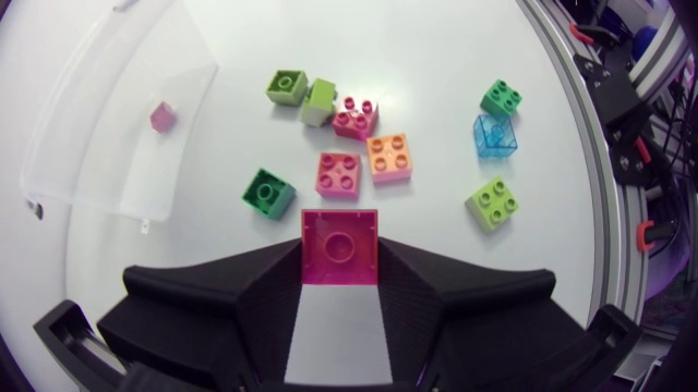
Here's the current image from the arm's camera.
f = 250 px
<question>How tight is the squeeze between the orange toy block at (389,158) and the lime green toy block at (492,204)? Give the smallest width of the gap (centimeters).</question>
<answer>4.8</answer>
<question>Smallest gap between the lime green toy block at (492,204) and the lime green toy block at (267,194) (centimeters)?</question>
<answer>13.5</answer>
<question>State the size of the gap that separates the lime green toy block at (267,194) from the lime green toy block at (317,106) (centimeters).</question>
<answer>5.5</answer>
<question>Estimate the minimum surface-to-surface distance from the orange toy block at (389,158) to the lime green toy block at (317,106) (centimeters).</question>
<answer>3.8</answer>
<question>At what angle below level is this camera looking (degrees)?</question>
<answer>73</answer>
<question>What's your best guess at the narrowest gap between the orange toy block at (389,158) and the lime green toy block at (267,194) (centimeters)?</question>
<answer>6.2</answer>
